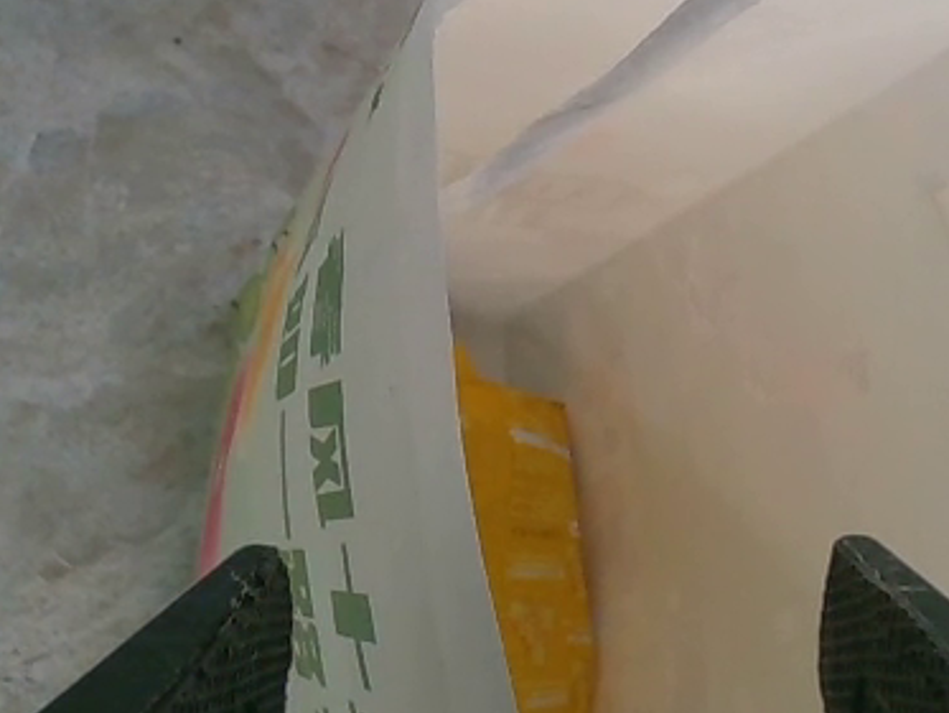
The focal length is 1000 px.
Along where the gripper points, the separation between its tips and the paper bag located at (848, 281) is 14.5 cm.
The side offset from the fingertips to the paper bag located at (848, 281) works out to 7.3 cm right.
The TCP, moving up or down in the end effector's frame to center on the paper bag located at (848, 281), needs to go 4.7 cm down.
